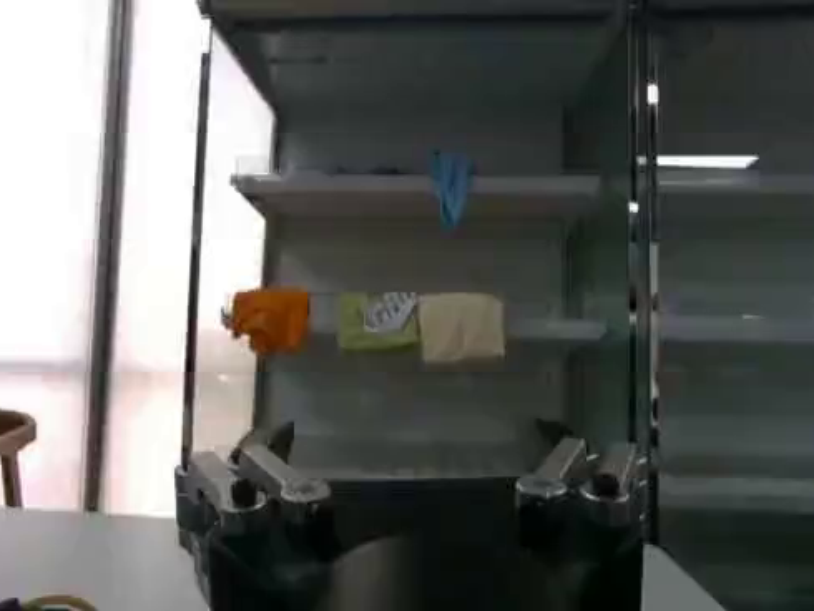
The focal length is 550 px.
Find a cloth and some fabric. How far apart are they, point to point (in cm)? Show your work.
Cloth: pixel (462, 317), depth ~ 126.0 cm
Fabric: pixel (271, 311), depth ~ 128.3 cm
Offset in the image plane ~ 44.2 cm
Depth offset = 128.3 - 126.0 = 2.3 cm
Distance = sqrt(offset in the image plane**2 + depth offset**2) = sqrt(44.2**2 + 2.3**2) = 44.3 cm
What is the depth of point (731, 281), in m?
1.201
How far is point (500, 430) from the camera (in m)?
1.599
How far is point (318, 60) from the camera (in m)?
1.473
